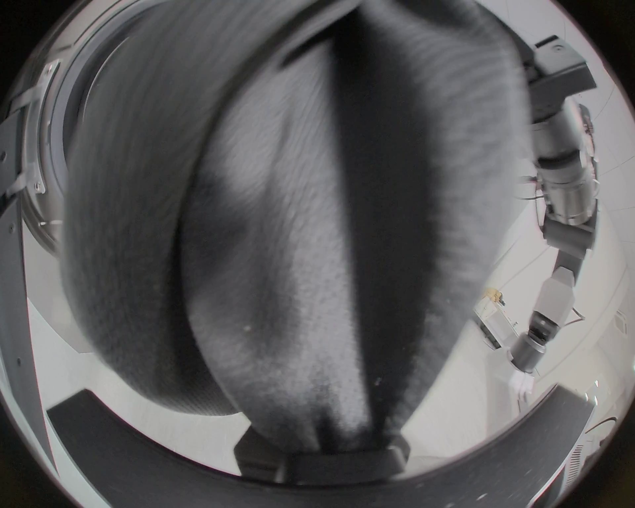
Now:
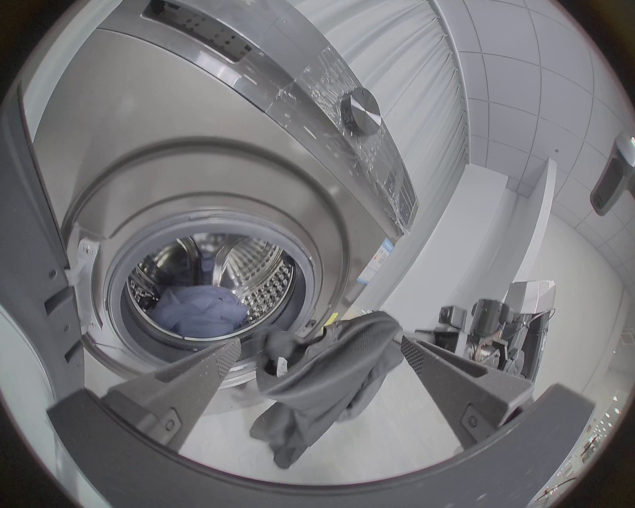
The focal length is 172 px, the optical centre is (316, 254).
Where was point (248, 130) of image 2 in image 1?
out of view
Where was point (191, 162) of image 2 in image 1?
out of view
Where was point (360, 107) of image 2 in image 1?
out of view
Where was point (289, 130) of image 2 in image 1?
out of view
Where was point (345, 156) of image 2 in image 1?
out of view
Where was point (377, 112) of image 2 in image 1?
out of view
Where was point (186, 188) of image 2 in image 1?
out of view
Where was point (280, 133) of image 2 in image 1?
out of view
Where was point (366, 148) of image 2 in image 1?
out of view
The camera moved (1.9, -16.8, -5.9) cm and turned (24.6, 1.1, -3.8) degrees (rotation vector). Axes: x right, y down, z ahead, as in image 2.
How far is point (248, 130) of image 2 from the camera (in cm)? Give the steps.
Match in image 1: out of view, so can't triangulate
Estimated depth ≈ 12.7 cm
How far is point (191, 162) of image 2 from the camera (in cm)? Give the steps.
Match in image 1: out of view, so can't triangulate
Estimated depth ≈ 12.2 cm
